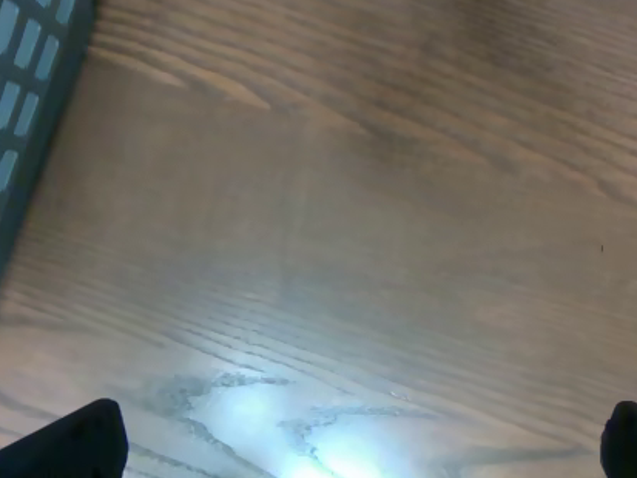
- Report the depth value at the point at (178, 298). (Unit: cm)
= 36.6
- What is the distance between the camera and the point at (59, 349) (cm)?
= 37.1
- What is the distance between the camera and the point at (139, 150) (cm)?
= 37.0
